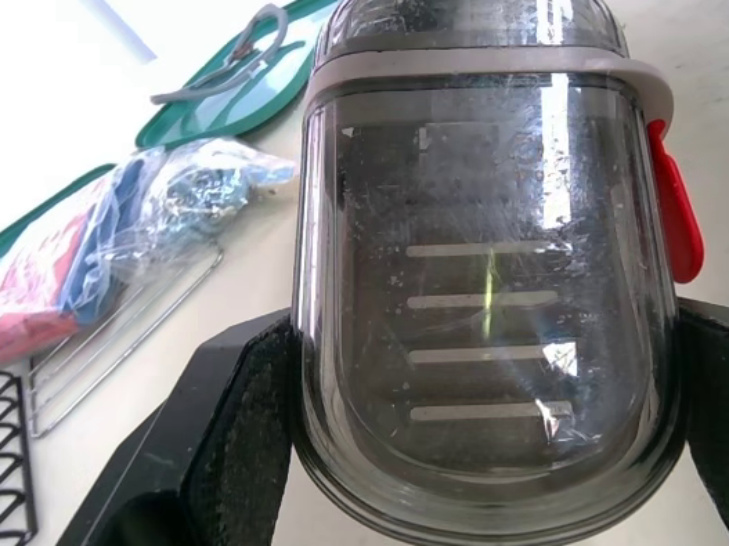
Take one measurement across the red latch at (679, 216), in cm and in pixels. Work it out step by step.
Actual size ≈ 3.1 cm
Edge pixels: (661, 122), (692, 279)
Size in pixels = sqrt((692 - 661)^2 + (279 - 122)^2) = 160 px
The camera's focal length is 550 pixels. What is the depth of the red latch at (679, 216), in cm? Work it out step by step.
Distance = focal length * actual size / size in pixels = 550 * 3.1 / 160 = 10.7 cm
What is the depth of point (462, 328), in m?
0.083
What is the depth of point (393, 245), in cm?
8.7
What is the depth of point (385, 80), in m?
0.095
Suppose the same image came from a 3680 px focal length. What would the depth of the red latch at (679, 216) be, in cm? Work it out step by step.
Distance = focal length * actual size / size in pixels = 3680 * 3.1 / 160 = 71.3 cm
